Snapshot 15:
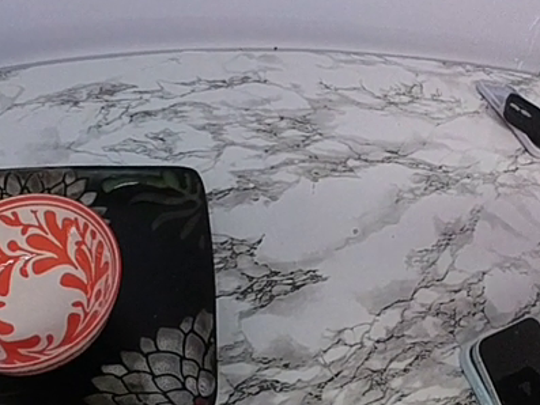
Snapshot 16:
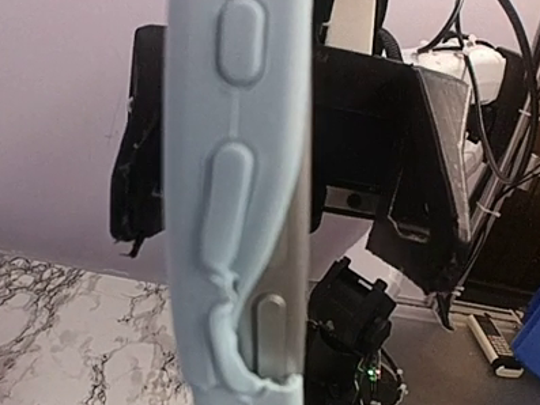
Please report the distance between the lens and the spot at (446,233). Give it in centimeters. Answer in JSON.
{"result_cm": 10}
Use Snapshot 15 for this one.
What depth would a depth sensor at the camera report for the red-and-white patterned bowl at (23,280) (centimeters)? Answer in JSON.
{"result_cm": 26}
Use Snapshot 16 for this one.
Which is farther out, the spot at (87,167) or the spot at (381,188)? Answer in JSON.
{"result": "spot at (87,167)"}
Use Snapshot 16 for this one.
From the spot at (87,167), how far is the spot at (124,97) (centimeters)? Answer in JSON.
{"result_cm": 12}
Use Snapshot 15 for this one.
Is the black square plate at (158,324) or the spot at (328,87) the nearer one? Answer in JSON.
{"result": "black square plate at (158,324)"}
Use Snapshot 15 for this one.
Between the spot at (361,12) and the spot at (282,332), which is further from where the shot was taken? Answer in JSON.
{"result": "spot at (361,12)"}
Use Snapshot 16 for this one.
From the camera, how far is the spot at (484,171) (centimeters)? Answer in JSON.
{"result_cm": 67}
